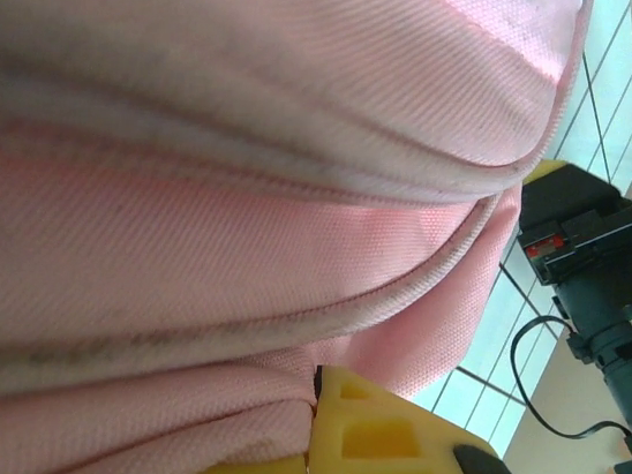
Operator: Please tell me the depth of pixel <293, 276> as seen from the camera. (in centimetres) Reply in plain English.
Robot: Roughly 8.1 centimeters.
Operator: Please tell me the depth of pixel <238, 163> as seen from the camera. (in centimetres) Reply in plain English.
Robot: Roughly 7.3 centimeters.
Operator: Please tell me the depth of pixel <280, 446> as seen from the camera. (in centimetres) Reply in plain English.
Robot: Roughly 6.3 centimeters.
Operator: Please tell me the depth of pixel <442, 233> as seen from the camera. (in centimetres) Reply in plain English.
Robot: Roughly 10.6 centimeters.
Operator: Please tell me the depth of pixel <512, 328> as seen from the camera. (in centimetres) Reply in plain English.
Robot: Roughly 49.5 centimeters.
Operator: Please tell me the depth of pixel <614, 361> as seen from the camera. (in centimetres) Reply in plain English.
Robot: Roughly 24.8 centimeters.
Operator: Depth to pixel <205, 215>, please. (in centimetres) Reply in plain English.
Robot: Estimated at 7.2 centimeters.
